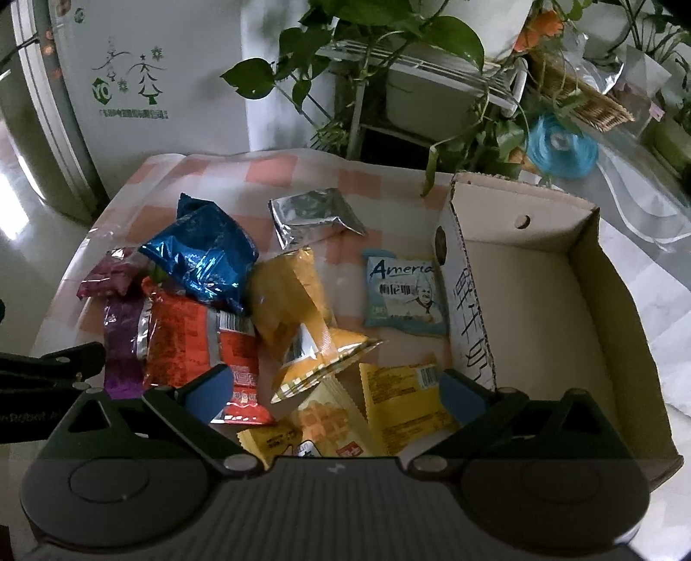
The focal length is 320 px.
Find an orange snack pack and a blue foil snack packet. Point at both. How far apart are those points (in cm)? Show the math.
Orange snack pack: pixel (291, 312), depth ≈ 20.5 cm
Blue foil snack packet: pixel (404, 293), depth ≈ 26.4 cm
Offset in the image plane ≈ 8.6 cm
Depth offset = 26.4 - 20.5 = 5.9 cm
Distance = √(offset in the image plane² + depth offset²) = √(8.6² + 5.9²) = 10.4 cm
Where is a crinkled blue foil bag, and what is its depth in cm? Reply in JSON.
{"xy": [205, 250], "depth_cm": 20.9}
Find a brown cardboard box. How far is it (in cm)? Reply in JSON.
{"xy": [543, 316], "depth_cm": 27.0}
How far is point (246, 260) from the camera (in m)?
0.233
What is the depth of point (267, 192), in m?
0.353
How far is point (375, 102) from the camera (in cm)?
55.6
